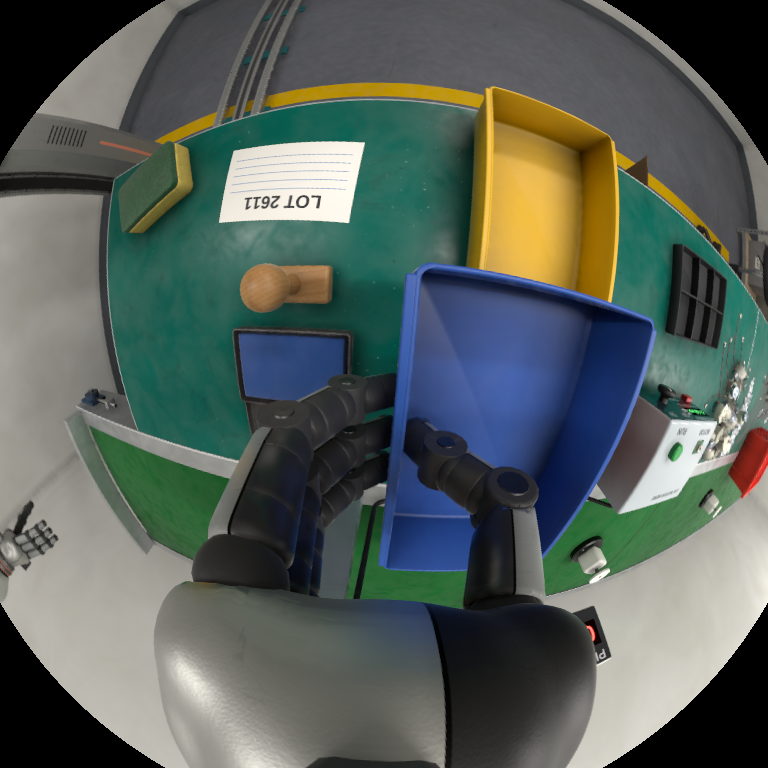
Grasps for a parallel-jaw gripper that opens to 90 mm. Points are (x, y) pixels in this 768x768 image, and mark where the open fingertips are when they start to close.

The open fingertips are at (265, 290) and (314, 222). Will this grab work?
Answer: No

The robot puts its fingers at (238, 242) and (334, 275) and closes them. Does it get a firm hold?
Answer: No

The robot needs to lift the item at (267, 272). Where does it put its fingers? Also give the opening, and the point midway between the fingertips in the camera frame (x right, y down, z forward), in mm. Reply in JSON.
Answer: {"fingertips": [[273, 249], [281, 322]], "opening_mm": 51, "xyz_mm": [-72, -66, 161]}

